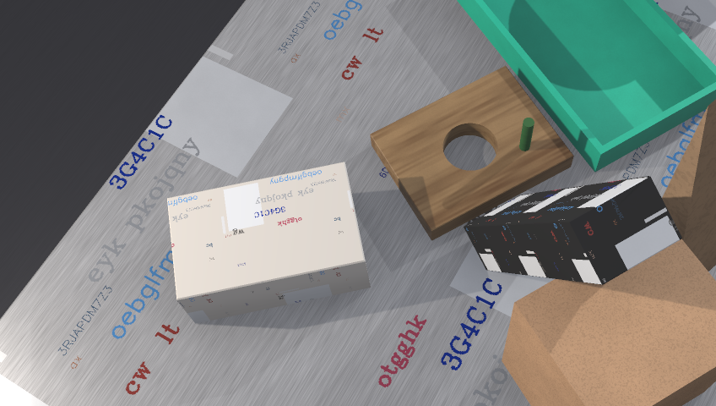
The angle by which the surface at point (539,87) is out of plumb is 0 degrees.
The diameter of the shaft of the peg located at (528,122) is 0.7 centimetres.
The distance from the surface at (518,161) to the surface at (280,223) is 16.5 centimetres.
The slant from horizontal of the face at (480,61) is 0 degrees.
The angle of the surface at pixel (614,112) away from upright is 90 degrees.
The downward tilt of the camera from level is 63 degrees.
